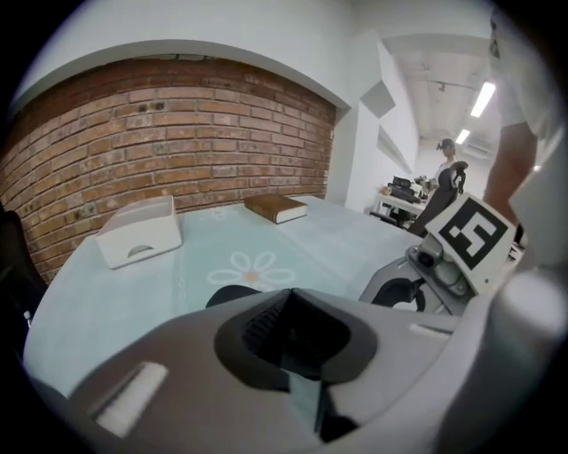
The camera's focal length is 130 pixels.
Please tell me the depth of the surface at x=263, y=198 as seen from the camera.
54.8 cm.

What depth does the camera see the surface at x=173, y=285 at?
18.2 cm.

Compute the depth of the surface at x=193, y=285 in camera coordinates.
19.3 cm.

